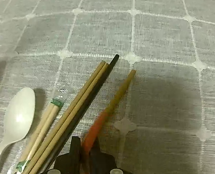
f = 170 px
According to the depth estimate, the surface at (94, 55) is 16.8 centimeters from the camera.
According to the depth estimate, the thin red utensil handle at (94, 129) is 12.6 centimeters from the camera.
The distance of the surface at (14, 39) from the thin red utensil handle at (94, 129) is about 16.4 centimeters.
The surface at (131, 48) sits 16.8 centimeters from the camera.
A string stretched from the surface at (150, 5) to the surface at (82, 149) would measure 18.8 centimeters.
